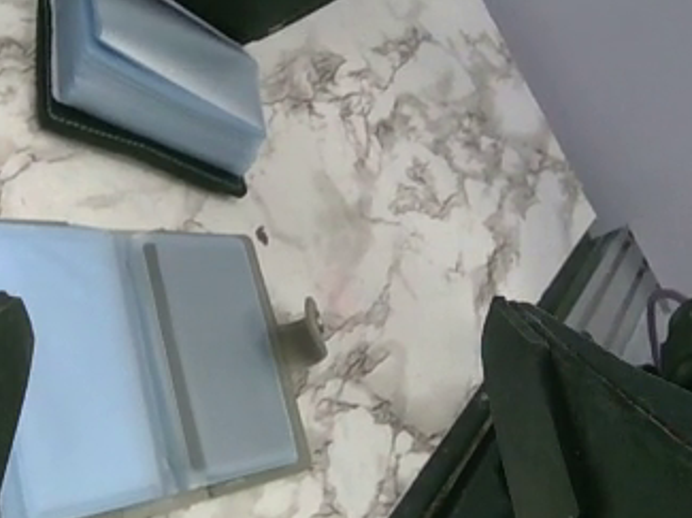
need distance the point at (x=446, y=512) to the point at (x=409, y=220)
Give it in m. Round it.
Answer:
0.17
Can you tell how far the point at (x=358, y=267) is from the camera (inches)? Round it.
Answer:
17
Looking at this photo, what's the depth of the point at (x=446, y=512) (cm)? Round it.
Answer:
43
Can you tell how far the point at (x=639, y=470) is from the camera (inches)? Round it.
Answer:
4
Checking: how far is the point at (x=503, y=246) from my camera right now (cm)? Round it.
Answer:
59
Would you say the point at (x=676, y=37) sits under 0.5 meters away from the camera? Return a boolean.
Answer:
false
